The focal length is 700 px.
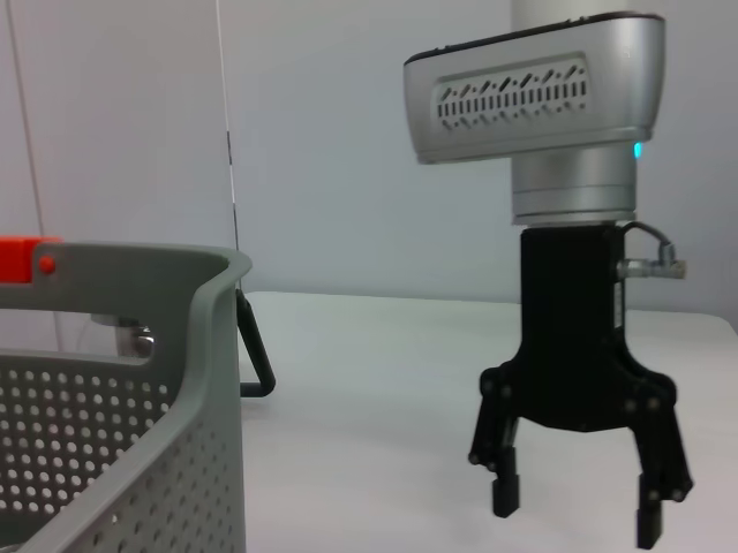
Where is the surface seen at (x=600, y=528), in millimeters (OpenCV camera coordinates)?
(145, 150, 429)

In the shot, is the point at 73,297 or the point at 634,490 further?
the point at 634,490

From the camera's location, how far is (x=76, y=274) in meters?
0.359

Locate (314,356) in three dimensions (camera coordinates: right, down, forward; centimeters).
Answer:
(-4.7, 7.5, 70.5)

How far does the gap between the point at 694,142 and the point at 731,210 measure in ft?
0.284

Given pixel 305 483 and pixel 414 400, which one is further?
pixel 414 400

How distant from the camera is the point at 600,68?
0.916 feet

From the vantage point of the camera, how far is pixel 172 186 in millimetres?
948

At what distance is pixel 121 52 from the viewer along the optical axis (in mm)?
766

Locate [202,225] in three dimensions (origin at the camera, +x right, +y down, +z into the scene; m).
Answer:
(-0.215, -0.077, 0.954)

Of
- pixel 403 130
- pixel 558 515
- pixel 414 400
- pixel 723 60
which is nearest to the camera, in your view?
pixel 558 515

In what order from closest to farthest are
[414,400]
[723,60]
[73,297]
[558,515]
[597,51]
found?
[597,51] → [73,297] → [558,515] → [414,400] → [723,60]

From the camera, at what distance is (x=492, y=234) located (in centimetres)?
85.8

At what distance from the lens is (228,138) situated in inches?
35.87

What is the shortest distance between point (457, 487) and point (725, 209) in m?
0.510

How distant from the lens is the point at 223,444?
299 mm

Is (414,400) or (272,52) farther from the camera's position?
(272,52)

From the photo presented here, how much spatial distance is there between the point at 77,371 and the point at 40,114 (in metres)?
0.280

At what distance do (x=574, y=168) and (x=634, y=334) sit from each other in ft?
1.580

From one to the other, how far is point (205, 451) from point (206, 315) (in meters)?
0.059

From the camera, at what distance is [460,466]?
0.500 metres

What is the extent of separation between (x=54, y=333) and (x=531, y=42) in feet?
1.509

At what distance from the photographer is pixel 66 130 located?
61.0 cm
